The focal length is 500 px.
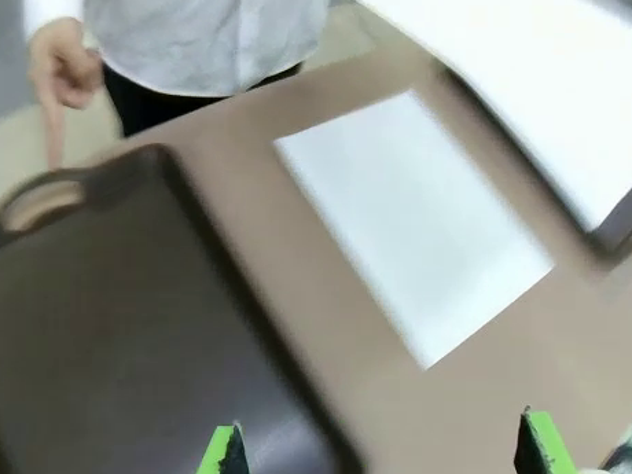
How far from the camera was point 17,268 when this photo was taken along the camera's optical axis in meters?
0.421

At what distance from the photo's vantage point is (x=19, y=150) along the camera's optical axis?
1.458 meters

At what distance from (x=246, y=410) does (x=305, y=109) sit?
35.7 cm

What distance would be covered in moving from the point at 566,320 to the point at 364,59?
0.433 metres

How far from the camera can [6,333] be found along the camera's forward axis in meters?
0.390

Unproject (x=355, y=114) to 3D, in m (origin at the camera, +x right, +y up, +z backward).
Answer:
(0.047, 0.152, -0.603)

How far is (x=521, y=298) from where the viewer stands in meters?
0.533

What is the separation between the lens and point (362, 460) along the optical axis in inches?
15.41

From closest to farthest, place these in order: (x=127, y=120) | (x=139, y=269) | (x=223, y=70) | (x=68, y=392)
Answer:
(x=68, y=392) < (x=139, y=269) < (x=223, y=70) < (x=127, y=120)

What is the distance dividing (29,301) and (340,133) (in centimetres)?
38.6

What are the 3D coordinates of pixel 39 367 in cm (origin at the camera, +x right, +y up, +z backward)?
(-24.8, -11.0, -38.4)

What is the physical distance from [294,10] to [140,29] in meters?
0.214

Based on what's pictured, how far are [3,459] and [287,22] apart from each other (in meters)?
0.634

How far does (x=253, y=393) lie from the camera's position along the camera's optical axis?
418mm

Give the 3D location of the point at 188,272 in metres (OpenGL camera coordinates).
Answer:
(-0.120, -0.032, -0.459)

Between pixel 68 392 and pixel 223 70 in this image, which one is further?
pixel 223 70

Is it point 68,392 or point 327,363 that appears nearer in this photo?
point 68,392

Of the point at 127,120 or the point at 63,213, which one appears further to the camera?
the point at 127,120

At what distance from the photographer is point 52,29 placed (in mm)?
390

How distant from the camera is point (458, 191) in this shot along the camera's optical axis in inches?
22.93

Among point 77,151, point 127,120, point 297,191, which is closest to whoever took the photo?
point 297,191

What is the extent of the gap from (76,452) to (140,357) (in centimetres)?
10.3

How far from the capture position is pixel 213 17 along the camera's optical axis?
592 mm
